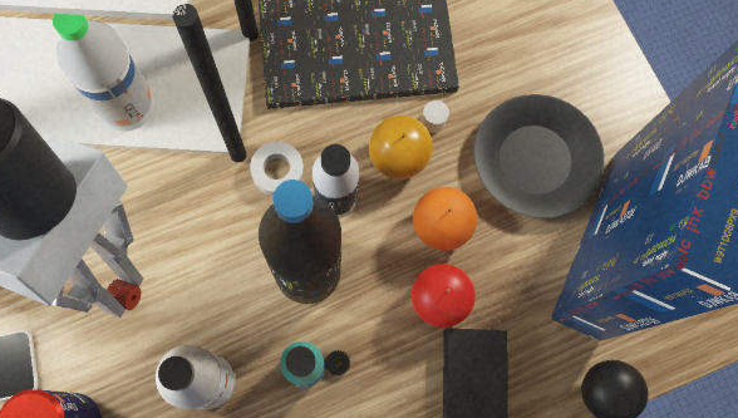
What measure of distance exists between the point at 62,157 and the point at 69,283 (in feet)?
1.24

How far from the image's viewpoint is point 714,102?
2.042ft

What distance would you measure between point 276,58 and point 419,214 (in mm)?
266

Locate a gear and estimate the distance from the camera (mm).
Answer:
(124,294), 601 mm

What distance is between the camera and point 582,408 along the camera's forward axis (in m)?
0.83

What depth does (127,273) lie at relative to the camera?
593 mm

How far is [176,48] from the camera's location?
0.91 m

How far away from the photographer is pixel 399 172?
0.84 metres

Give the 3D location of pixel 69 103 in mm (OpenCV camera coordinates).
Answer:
(-362, -127, 888)

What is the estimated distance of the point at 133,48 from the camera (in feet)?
2.99

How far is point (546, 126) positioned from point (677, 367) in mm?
312

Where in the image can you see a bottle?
(336,178)

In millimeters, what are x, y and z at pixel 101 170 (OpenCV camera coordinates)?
(-185, -27, 507)

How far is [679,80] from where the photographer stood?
1706 mm

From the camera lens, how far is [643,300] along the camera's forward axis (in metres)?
0.65
